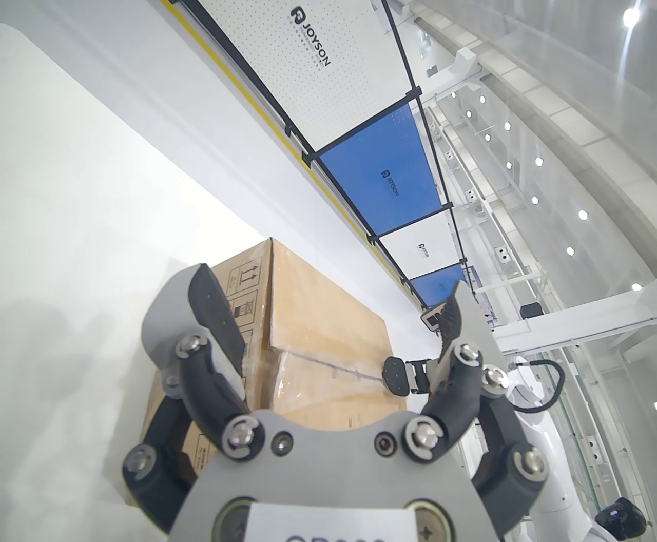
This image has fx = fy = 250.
Report the depth value at the spot at 346,66. [feet] Round it.

6

Report the depth value at the spot at 73,111. [feet] Round it.

1

Report the depth value at the spot at 511,177. [feet] Round it.

20

Report the depth value at the spot at 333,218. [feet] Round it.

9

Report the depth value at the spot at 341,311. [feet] Round it.

1

Report the depth value at the spot at 407,354. [feet] Round it.

11

Given 30 ft, is the spot at 571,198 nearer the camera than that? (Y/N)

Y

